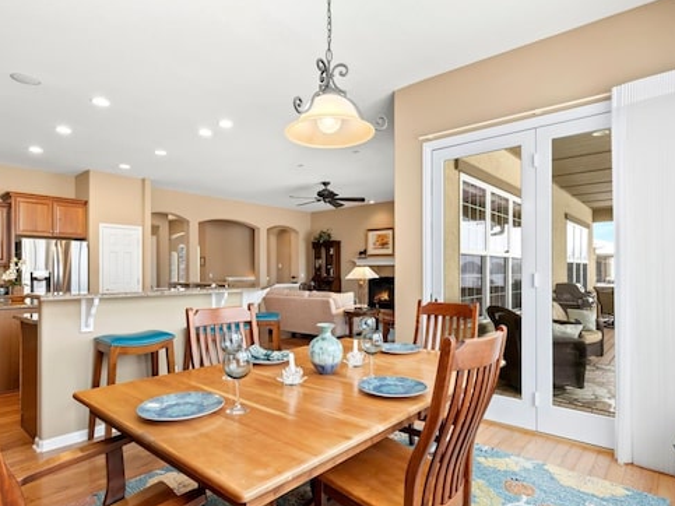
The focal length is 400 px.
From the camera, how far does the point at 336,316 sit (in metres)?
6.43

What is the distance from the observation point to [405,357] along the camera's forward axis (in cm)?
212

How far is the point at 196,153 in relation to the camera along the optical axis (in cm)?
567

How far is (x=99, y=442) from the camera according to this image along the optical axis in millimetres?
1270

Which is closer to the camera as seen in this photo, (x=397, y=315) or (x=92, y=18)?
(x=92, y=18)

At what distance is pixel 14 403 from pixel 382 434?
4.18 metres

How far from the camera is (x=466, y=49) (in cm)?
303

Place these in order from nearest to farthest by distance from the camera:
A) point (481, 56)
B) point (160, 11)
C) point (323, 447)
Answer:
point (323, 447) < point (160, 11) < point (481, 56)

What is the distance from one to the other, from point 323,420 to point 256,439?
0.77ft

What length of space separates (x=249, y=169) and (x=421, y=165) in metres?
3.85

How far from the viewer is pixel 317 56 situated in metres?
3.13

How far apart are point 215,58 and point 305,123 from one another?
1.58 metres

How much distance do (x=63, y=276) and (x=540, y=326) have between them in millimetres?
6397

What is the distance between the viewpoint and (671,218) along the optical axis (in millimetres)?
2367

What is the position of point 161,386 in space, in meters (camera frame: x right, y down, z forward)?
(-0.73, 0.55, 1.61)

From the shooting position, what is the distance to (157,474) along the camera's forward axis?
2337 mm

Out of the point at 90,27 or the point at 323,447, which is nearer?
the point at 323,447

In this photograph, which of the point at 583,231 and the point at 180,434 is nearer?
the point at 180,434

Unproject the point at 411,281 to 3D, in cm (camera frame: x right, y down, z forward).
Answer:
(65, 26, 348)

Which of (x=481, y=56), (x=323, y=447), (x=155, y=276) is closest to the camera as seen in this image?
(x=323, y=447)

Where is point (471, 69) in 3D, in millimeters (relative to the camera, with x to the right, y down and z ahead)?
(1074, -1465, 3250)

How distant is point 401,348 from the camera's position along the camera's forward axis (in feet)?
7.28

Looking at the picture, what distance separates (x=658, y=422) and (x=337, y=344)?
209cm
